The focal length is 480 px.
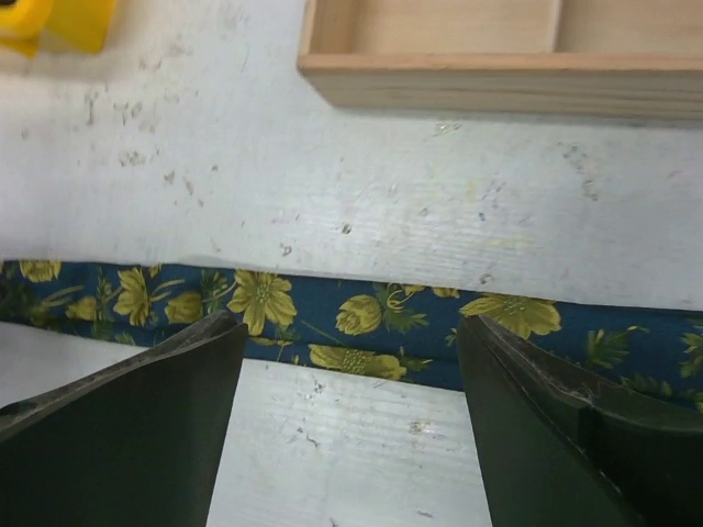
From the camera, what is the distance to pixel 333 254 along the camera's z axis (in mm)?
261

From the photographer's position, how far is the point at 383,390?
0.246 meters

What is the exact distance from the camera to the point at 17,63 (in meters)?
0.354

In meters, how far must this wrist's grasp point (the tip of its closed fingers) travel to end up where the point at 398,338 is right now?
0.089

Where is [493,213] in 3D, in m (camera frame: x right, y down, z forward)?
(0.071, -0.025, 0.235)

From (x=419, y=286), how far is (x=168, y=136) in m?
0.189

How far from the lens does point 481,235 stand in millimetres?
237

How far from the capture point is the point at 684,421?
0.065 m

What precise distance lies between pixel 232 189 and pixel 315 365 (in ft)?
0.378

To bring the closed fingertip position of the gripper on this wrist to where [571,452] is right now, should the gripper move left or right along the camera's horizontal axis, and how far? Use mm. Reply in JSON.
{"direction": "right", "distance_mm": 35}

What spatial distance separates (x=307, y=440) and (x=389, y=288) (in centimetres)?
9.6

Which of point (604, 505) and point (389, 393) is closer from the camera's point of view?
point (604, 505)

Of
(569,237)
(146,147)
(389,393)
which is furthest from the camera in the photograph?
(146,147)

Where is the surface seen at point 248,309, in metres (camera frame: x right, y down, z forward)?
(-0.056, 0.025, 0.261)

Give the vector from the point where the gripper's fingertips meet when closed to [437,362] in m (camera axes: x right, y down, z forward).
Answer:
(0.043, 0.030, 0.081)

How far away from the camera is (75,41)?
1.020ft

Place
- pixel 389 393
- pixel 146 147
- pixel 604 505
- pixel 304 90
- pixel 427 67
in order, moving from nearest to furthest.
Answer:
pixel 604 505 < pixel 427 67 < pixel 389 393 < pixel 304 90 < pixel 146 147

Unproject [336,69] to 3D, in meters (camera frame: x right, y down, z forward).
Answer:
(-0.007, -0.089, 0.217)

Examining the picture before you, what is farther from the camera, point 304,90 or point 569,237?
point 304,90

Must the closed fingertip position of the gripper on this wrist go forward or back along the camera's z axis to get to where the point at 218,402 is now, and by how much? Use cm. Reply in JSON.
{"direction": "back", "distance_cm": 2.2}

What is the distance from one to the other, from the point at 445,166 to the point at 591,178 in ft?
0.228

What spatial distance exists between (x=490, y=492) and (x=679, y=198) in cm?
16.9

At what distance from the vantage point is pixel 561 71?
0.186 meters

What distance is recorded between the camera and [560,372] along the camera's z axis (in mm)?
93

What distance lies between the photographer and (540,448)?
0.086 m

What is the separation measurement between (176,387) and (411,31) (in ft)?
0.742
